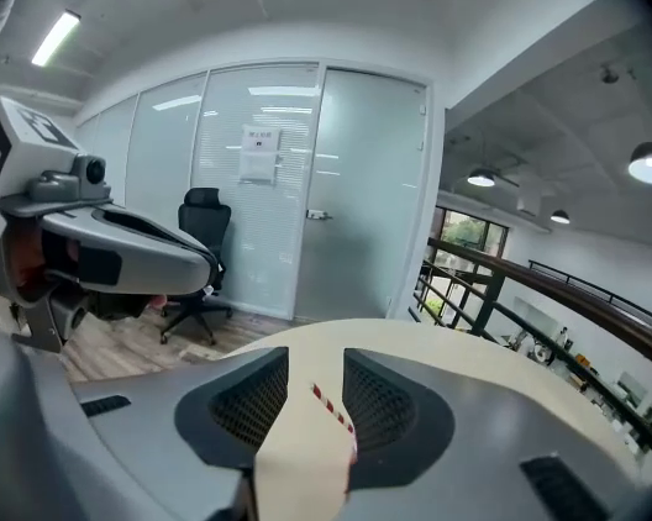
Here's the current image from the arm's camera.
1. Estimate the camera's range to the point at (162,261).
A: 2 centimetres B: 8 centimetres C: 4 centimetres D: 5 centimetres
B: 8 centimetres
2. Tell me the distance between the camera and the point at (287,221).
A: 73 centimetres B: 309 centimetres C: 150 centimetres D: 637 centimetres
C: 150 centimetres
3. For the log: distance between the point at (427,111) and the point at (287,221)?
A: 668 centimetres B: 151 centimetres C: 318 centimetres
B: 151 centimetres
